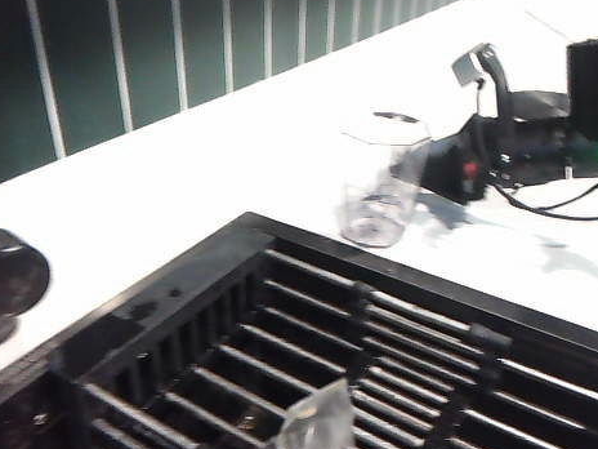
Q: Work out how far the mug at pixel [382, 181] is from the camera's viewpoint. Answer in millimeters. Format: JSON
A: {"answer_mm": 474}
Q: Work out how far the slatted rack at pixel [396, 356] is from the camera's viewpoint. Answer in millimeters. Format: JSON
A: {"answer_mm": 472}
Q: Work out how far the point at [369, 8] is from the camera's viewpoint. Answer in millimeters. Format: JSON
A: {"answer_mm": 915}
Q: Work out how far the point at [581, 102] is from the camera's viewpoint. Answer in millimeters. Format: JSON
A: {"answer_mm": 472}
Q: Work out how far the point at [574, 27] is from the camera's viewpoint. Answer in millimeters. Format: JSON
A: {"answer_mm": 1300}
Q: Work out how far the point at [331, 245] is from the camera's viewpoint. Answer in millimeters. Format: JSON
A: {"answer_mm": 508}
